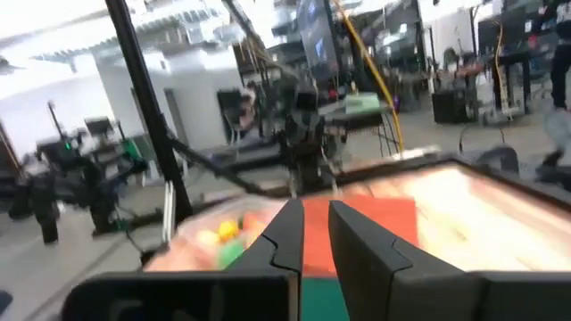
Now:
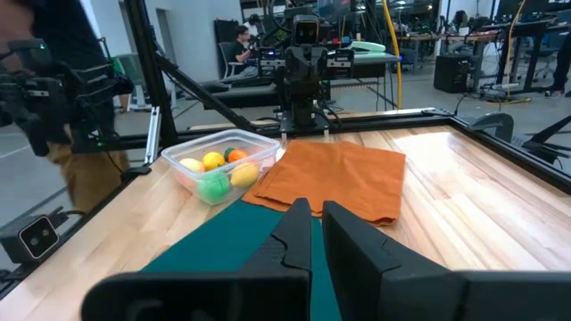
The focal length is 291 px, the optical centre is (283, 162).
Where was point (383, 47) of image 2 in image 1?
[375, 98]
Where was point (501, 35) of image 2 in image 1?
[489, 65]
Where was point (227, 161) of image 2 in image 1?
[241, 230]
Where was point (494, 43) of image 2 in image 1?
[484, 73]
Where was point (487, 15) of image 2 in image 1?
[471, 50]
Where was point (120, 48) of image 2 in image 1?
[133, 127]
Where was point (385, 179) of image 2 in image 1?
[399, 228]
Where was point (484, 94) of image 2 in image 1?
[486, 121]
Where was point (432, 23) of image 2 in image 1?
[421, 63]
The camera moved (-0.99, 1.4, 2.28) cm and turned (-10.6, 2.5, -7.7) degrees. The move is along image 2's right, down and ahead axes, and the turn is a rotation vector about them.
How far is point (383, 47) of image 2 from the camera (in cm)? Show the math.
Match in image 1: (375, 98)
Lens distortion: small
Corrected for the turn = (375, 98) rotated by (10.6, -2.5, 7.7) degrees = (378, 53)
Parallax in y = 53 - 47 = 6 px, too small to triangulate
Estimated depth ≈ 100.1 cm
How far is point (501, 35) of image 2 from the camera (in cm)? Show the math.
Match in image 1: (489, 65)
Lens distortion: small
Corrected for the turn = (489, 65) rotated by (10.6, -2.5, 7.7) degrees = (500, 35)
Parallax in x = 500 - 501 = -1 px, too small to triangulate
Estimated depth ≈ 365.6 cm
